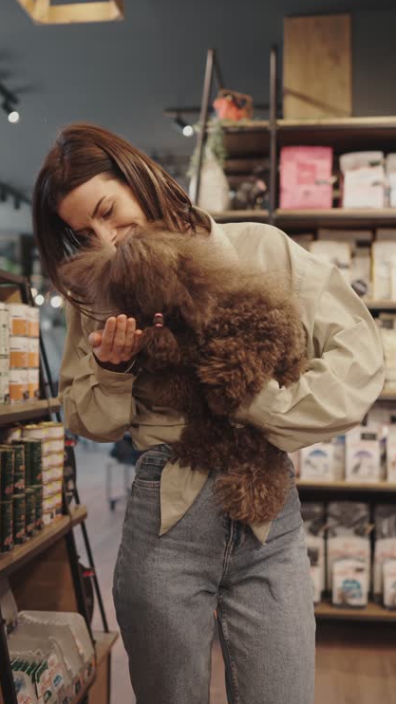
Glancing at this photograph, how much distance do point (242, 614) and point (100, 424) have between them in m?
0.38

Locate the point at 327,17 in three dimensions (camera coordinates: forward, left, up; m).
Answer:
(3.59, -0.69, 1.79)

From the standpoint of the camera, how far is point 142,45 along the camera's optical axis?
14.3 feet

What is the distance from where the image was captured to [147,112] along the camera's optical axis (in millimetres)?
5564

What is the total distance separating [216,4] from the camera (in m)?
3.88

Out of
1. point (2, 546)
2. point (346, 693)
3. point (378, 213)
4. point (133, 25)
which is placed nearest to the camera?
point (2, 546)

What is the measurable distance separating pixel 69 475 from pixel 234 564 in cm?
132

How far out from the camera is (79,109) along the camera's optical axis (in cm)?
558

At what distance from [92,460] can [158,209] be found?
8.55m

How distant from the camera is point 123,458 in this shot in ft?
19.5

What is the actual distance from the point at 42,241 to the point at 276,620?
0.75 meters

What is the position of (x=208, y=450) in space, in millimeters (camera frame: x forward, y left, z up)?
(1038, -16, -152)

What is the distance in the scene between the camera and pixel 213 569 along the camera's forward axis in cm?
103

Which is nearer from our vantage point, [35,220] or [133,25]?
[35,220]

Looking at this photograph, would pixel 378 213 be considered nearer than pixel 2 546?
No

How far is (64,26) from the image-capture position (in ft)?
13.5

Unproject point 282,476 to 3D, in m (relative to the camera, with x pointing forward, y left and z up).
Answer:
(1.07, -0.13, -0.20)

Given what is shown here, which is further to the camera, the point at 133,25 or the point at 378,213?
the point at 133,25

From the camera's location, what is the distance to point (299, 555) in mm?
1081

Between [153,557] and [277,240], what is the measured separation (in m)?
0.56

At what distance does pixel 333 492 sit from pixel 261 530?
2.62m

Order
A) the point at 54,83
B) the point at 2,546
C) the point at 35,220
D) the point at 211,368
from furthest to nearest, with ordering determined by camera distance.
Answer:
the point at 54,83 > the point at 2,546 > the point at 35,220 > the point at 211,368

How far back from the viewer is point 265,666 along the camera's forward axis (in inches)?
39.6
